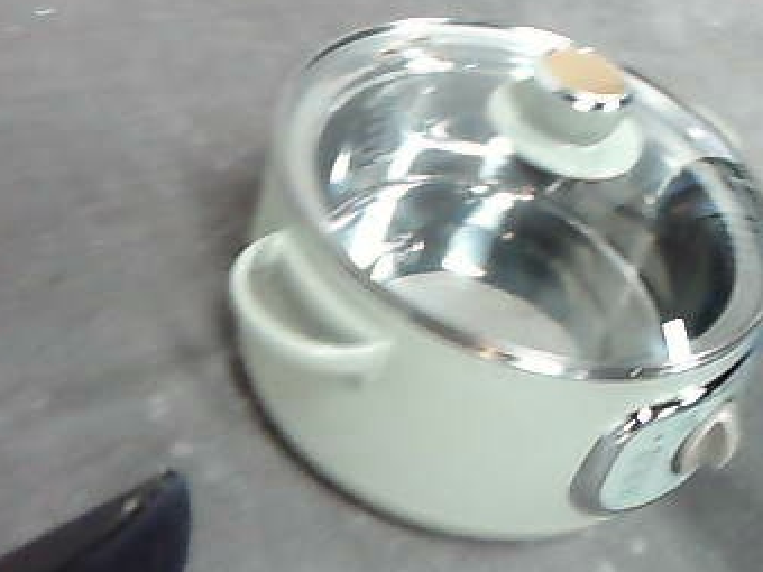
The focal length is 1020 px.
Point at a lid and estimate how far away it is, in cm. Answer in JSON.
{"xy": [494, 234], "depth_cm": 57.1}
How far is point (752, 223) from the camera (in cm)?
50.2
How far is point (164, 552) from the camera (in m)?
0.121
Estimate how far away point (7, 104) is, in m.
0.600
